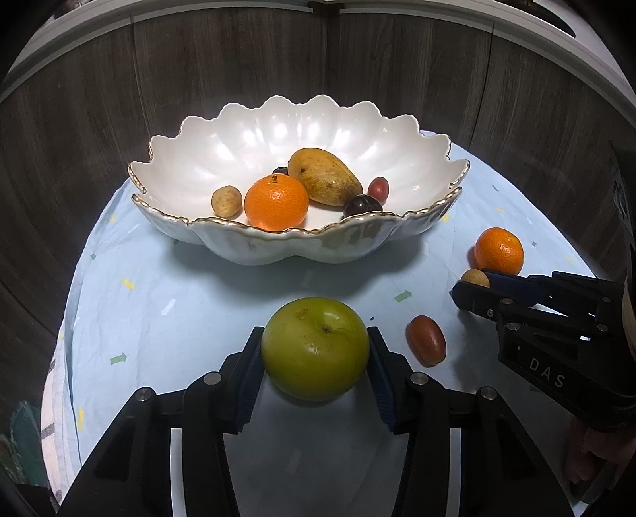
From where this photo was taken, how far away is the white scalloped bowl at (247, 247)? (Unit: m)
0.104 meters
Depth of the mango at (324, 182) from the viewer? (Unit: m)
0.178 meters
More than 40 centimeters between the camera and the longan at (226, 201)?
No
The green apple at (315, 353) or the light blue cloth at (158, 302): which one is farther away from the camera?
The light blue cloth
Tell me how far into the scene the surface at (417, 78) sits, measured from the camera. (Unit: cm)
34.8 centimeters
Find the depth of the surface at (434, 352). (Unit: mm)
116 millimeters
